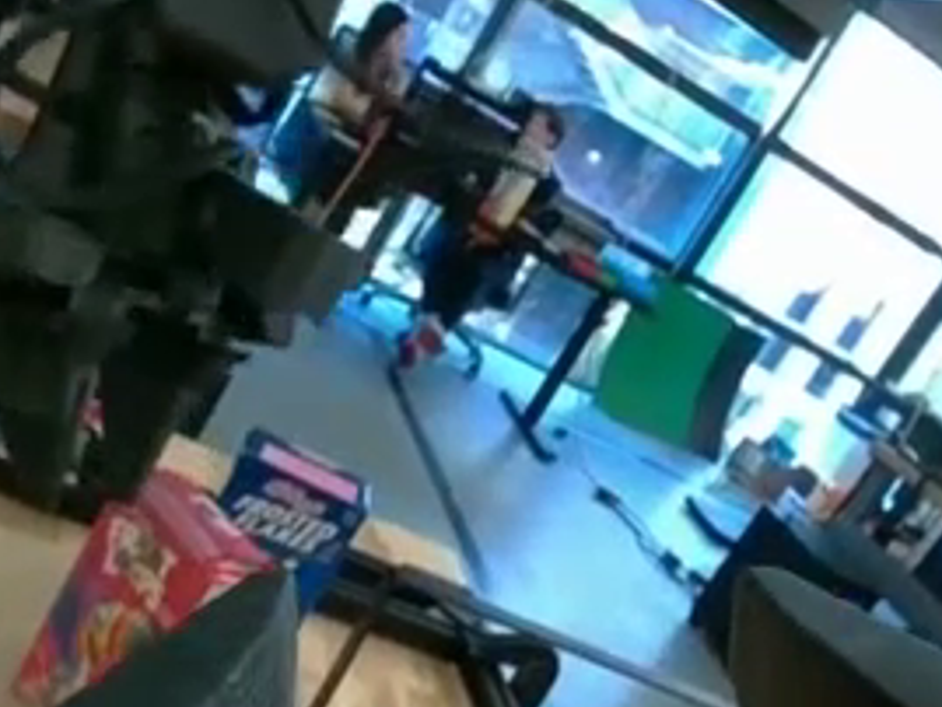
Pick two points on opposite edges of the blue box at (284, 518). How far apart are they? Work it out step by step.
Physical size: about 7.2 cm
Opposite edges: (225, 487), (346, 551)
Size in pixels = sqrt((346 - 225)^2 + (551 - 487)^2) = 137 px
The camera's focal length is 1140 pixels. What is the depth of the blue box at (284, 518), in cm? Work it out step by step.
Depth = focal length * physical size / size in pixels = 1140 * 7.2 / 137 = 59.9 cm
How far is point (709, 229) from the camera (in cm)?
492.9
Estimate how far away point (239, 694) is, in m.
0.082
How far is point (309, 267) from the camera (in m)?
0.390
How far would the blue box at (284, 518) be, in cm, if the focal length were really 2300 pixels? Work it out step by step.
Depth = focal length * physical size / size in pixels = 2300 * 7.2 / 137 = 120.9 cm
